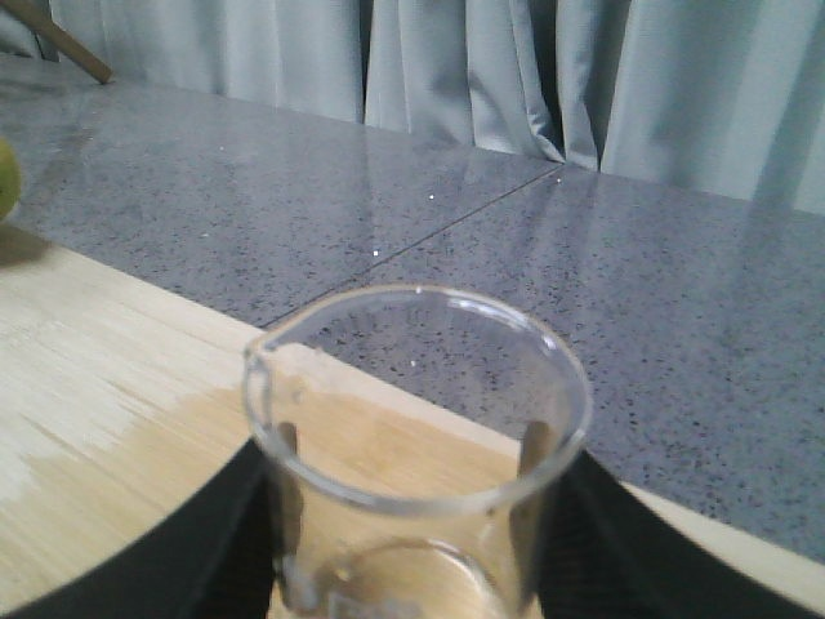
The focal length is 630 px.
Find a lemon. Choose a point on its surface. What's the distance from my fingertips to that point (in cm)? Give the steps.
Where the fingertips would meet: pixel (420, 467), depth ≈ 11.7 cm
Lemon: pixel (9, 170), depth ≈ 25.6 cm
Forward = object depth - fingertip depth = 25.6 - 11.7 = 13.9 cm
Right of the fingertips ≈ -16.5 cm
Down from the fingertips ≈ -8.2 cm
Distance = sqrt(forward^2 + right^2 + down^2) = sqrt(13.9^2 + (-16.5)^2 + (-8.2)^2) = 23.1 cm
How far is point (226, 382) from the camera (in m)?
0.189
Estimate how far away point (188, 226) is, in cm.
35.0
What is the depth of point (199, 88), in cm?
70.8
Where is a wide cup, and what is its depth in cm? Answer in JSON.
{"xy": [419, 413], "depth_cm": 15.7}
